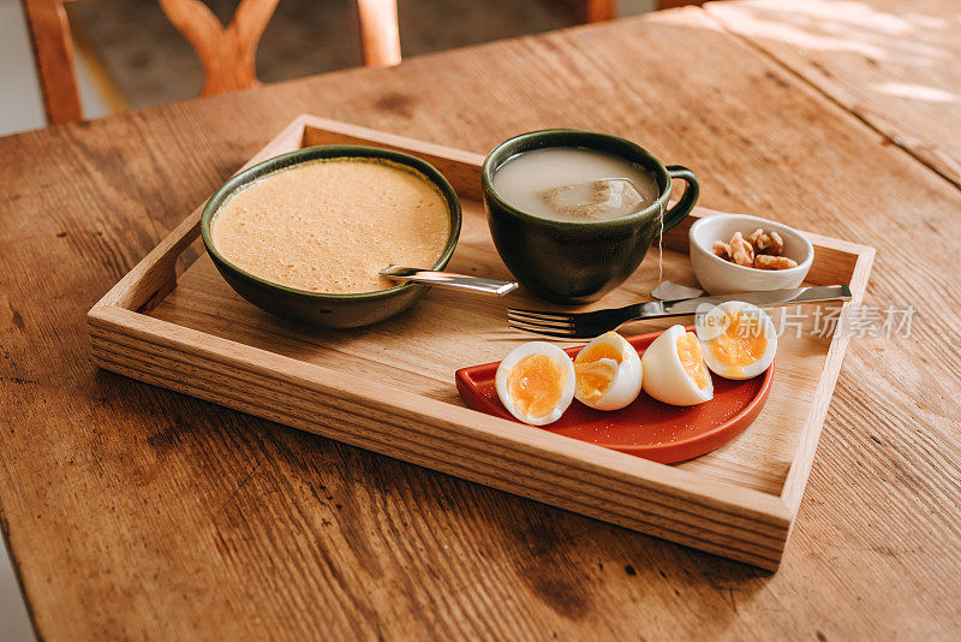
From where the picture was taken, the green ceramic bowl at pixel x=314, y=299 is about 28 in away.
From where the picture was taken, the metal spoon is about 29 in away.
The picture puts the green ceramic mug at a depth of 28 in.
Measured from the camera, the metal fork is 30 in away.
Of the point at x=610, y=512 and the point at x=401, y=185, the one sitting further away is the point at x=401, y=185.
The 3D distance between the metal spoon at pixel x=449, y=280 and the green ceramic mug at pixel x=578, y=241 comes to 3 in.
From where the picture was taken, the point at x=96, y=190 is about 36 in away.
